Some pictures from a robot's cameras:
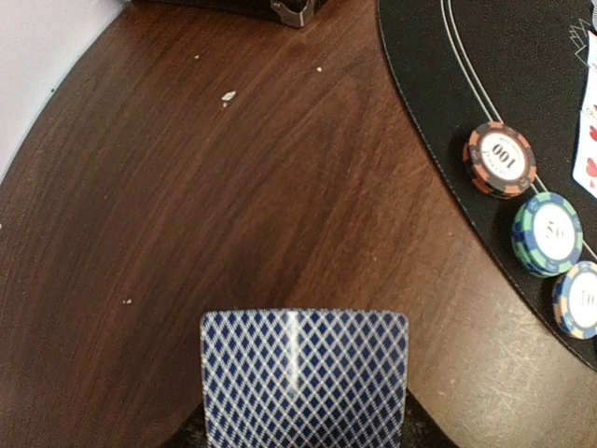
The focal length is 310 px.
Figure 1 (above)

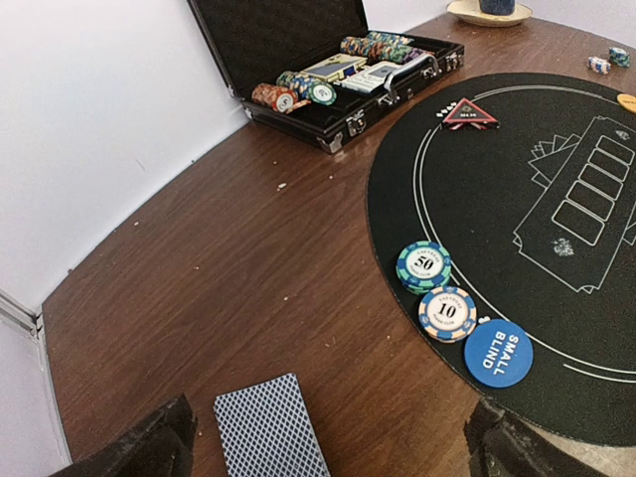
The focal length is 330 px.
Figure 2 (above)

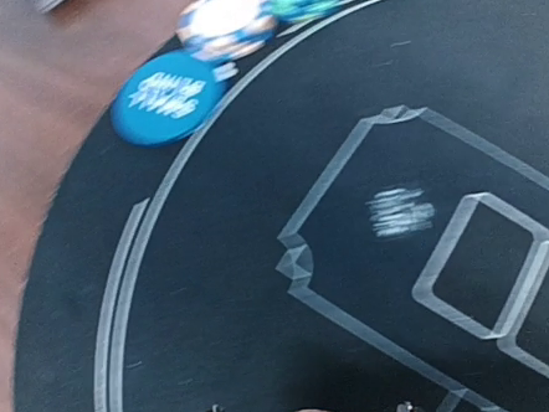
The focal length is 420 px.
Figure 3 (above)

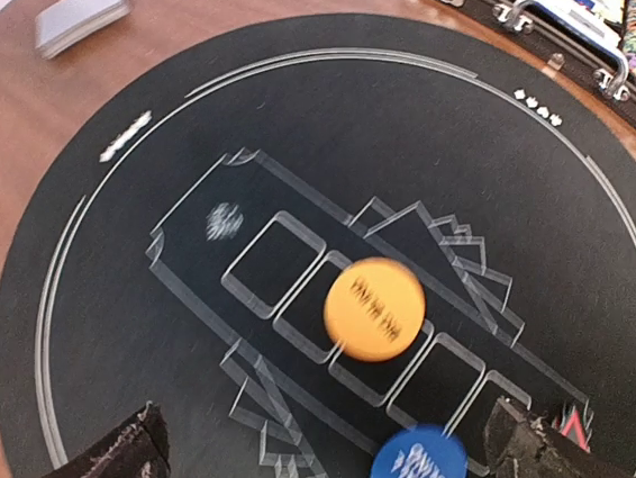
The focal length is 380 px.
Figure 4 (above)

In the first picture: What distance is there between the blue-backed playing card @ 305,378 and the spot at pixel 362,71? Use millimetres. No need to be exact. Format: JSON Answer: {"result_mm": 162}
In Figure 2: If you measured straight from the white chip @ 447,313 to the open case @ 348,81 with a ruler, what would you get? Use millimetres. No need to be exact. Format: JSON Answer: {"result_mm": 349}
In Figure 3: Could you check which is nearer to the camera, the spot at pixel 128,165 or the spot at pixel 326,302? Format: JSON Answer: {"result": "spot at pixel 326,302"}
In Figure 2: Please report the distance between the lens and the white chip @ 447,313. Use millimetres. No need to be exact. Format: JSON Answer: {"result_mm": 215}
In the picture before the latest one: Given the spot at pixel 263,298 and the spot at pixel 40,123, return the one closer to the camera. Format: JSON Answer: {"result": "spot at pixel 263,298"}
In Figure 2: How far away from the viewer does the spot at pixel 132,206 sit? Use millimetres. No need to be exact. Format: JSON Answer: {"result_mm": 435}
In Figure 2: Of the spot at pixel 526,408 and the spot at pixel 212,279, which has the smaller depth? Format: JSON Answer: {"result": "spot at pixel 526,408"}
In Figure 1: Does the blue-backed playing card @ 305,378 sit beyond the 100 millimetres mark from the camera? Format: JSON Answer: {"result": false}
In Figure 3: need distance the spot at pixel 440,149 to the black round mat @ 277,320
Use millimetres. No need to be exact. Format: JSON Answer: {"result_mm": 88}
